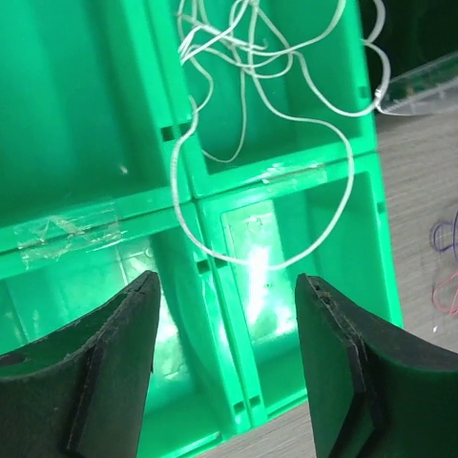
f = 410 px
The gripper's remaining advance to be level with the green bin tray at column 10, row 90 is 135 millimeters.
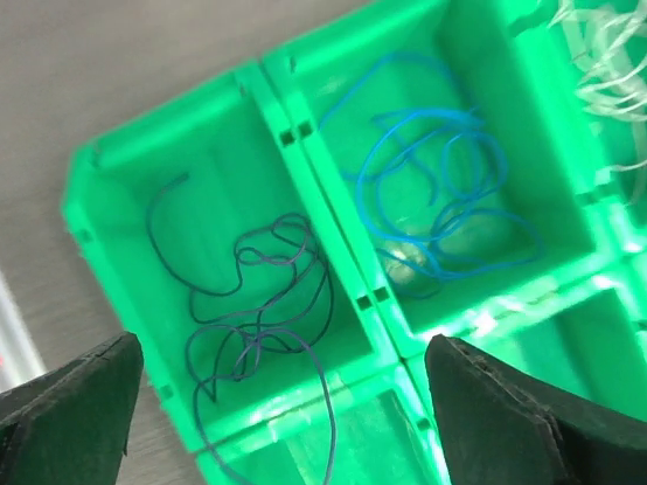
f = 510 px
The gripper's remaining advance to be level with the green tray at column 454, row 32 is 209 millimeters.
